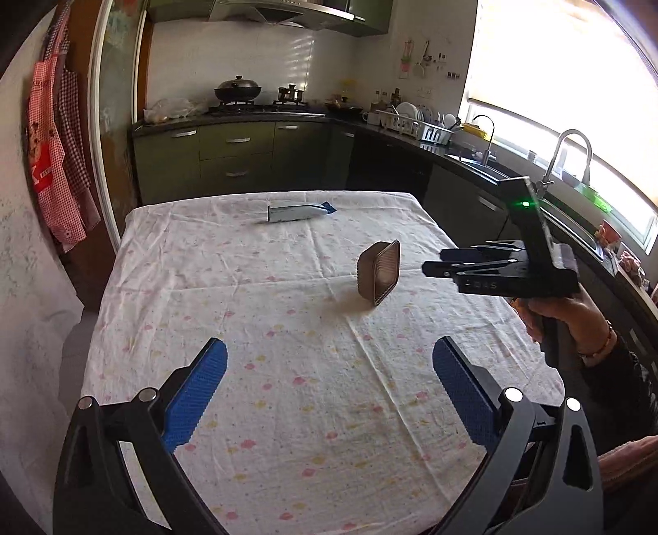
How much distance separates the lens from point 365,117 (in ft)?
5.086

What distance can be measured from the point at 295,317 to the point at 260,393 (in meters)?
0.097

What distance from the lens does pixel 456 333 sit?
28.5 cm

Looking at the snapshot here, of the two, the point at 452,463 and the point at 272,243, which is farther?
the point at 272,243

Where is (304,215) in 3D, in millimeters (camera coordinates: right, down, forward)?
(-43, -92, 440)

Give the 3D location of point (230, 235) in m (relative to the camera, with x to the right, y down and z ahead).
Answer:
(-0.155, -0.051, 0.379)

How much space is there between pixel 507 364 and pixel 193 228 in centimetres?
50.8

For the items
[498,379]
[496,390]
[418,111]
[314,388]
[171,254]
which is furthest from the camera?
[418,111]

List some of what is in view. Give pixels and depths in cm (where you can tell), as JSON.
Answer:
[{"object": "flowered tablecloth", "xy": [288, 371], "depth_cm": 22.1}, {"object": "brown plastic tray", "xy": [379, 273], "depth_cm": 29.7}, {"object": "sink", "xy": [480, 168]}]

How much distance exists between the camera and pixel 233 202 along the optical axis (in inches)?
16.70

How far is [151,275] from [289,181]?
58.14 inches

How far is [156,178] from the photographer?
115.6 centimetres

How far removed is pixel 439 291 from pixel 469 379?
0.957ft

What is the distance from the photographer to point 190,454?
13.9cm

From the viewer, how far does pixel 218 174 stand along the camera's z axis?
1.353 meters

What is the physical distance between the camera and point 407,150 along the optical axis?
1.065 meters

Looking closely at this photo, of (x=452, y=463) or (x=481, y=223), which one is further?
(x=481, y=223)

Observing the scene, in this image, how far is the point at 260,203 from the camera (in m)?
0.439
